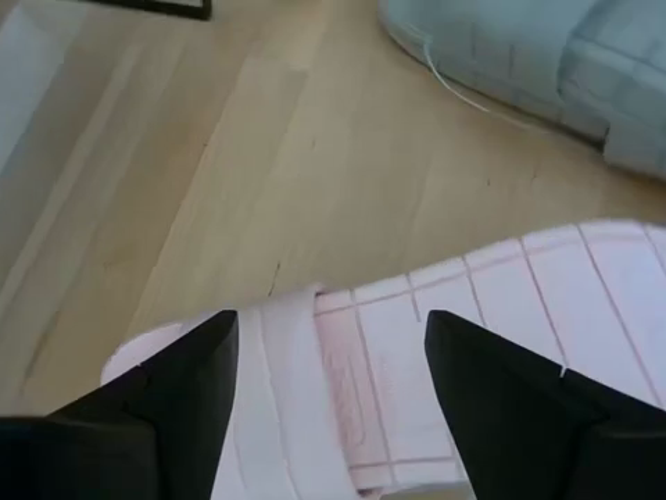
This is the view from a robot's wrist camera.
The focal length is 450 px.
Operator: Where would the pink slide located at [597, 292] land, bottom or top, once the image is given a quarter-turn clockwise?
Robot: bottom
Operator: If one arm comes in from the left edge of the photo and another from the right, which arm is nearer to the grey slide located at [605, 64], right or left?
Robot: right
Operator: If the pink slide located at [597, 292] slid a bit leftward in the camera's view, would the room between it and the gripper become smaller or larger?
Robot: smaller
